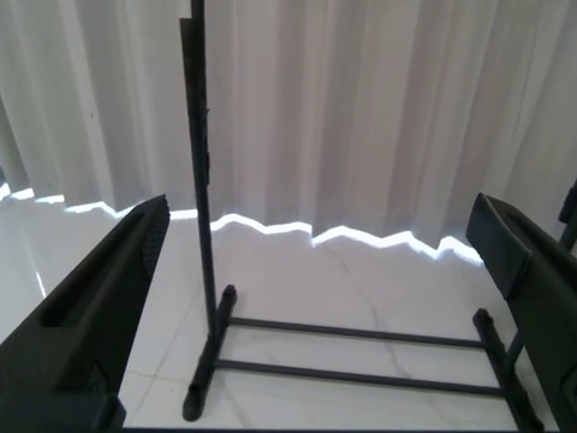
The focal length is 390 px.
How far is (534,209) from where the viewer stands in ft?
4.366

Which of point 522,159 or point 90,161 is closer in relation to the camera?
point 522,159

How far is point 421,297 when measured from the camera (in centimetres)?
118.9

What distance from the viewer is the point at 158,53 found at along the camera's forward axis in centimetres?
123.5

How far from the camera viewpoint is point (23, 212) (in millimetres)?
1465

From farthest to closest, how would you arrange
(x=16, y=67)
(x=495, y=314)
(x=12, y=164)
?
1. (x=12, y=164)
2. (x=16, y=67)
3. (x=495, y=314)

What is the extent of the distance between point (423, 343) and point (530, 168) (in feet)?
2.290

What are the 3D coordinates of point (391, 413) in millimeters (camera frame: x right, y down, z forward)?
(229, 436, 856)

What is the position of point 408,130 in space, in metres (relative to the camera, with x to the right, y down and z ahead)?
(0.391, -0.279, 1.266)

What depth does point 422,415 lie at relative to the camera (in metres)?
0.857

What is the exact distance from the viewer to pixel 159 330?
3.390 feet

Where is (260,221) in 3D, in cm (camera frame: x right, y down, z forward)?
(-10.4, 2.1, 146.7)

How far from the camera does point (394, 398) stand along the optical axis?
889mm

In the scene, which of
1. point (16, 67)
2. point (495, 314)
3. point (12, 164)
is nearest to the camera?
point (495, 314)

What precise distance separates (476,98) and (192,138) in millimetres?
926

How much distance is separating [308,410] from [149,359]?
0.405m

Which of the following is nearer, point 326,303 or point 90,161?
point 326,303

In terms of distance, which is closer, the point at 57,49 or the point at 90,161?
the point at 57,49

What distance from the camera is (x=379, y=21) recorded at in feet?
3.695

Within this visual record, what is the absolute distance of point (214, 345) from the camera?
0.954 m

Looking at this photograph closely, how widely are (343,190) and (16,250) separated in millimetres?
1124

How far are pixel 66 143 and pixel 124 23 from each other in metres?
0.495

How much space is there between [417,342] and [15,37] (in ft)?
5.114
